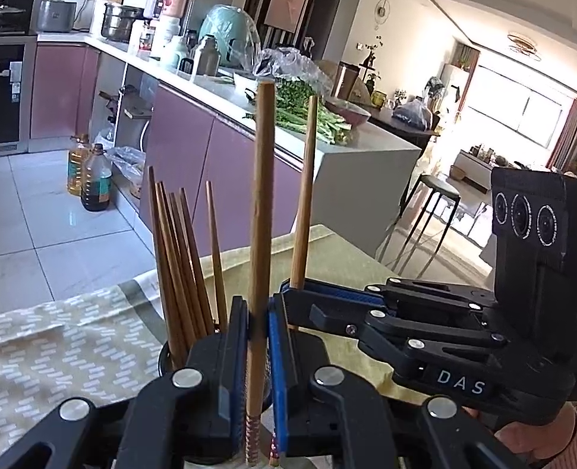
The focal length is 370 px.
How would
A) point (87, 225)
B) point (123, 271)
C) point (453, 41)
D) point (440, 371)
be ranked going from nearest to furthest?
point (440, 371)
point (123, 271)
point (87, 225)
point (453, 41)

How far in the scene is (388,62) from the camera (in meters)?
4.93

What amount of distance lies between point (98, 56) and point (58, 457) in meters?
2.22

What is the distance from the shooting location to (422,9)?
4.84 m

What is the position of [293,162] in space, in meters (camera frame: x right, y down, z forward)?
(0.014, -0.177, 0.895)

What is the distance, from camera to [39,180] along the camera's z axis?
172.6 cm

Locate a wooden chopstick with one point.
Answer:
(259,209)

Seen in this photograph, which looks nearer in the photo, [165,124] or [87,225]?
[165,124]

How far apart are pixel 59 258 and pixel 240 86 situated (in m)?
1.04

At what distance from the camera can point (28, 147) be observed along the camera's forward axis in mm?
1896

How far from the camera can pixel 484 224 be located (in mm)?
4108

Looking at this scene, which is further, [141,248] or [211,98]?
[141,248]

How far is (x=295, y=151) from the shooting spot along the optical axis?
882 mm

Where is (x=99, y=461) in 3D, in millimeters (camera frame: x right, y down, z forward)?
(-39, 50, 60)

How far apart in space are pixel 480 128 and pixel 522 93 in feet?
3.71

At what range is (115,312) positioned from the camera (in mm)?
365

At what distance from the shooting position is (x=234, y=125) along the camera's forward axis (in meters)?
1.02

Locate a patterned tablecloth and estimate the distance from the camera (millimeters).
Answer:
(2, 381), 236 millimeters

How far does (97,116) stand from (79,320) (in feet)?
6.19
